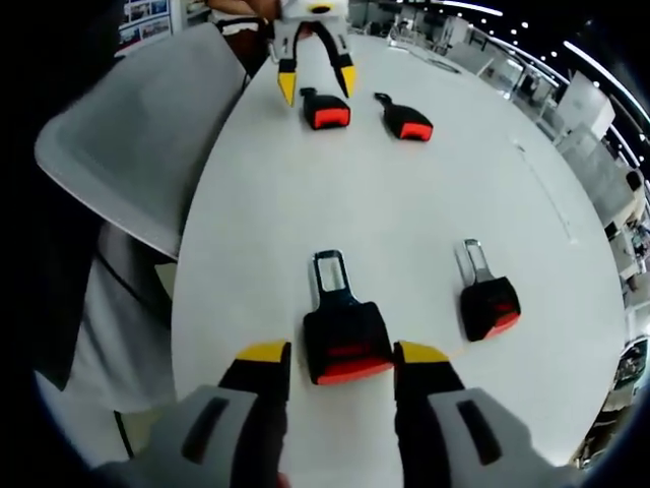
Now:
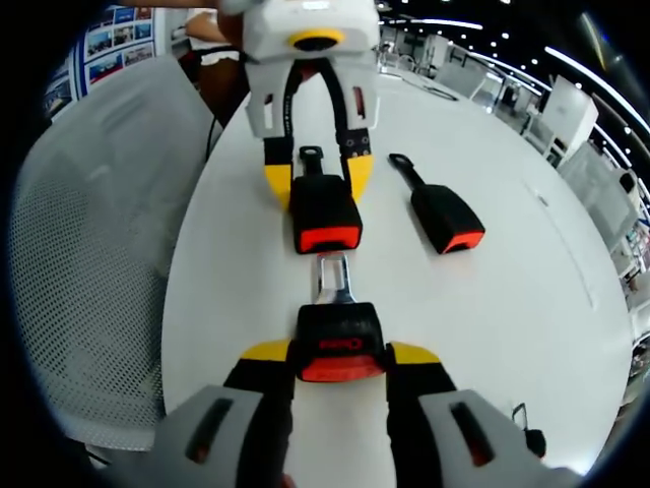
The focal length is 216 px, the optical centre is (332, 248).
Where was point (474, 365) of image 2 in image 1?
[426, 201]
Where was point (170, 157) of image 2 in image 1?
[215, 89]
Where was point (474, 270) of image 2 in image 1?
[429, 154]
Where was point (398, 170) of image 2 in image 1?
[379, 100]
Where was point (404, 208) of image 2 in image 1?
[380, 122]
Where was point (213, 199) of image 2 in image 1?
[248, 112]
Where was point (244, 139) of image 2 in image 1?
[268, 84]
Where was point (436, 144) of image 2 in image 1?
[418, 93]
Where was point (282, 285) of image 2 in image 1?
[292, 143]
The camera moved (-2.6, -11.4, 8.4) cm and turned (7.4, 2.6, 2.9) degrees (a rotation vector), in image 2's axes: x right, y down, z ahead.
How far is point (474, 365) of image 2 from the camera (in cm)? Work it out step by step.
In image 1: (426, 201)
Lens distortion: too large to triangulate
Depth ≈ 12.0 cm
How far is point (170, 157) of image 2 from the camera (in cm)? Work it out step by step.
In image 1: (215, 89)
Lens distortion: too large to triangulate
Depth ≈ 18.7 cm
